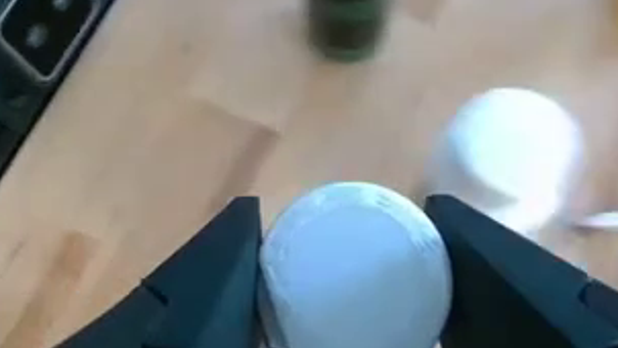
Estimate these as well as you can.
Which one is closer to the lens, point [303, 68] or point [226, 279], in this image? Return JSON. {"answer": "point [226, 279]"}
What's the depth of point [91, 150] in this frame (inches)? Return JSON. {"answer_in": 10.5}
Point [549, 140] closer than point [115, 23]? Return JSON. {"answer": true}
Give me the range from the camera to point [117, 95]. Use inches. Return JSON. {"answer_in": 10.7}
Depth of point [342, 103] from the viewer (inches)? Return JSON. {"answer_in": 10.6}
